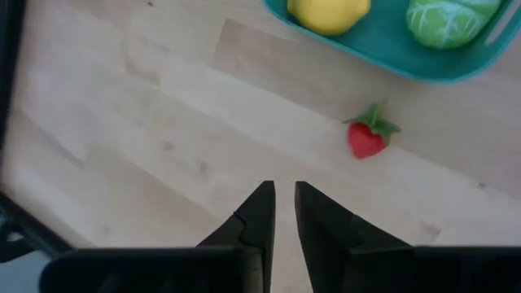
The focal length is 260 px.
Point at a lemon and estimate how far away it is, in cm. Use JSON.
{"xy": [330, 13], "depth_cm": 17.8}
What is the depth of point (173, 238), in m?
0.299
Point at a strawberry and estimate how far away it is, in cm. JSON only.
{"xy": [367, 135], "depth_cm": 19.1}
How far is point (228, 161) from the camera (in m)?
0.264
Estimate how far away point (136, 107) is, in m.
0.293
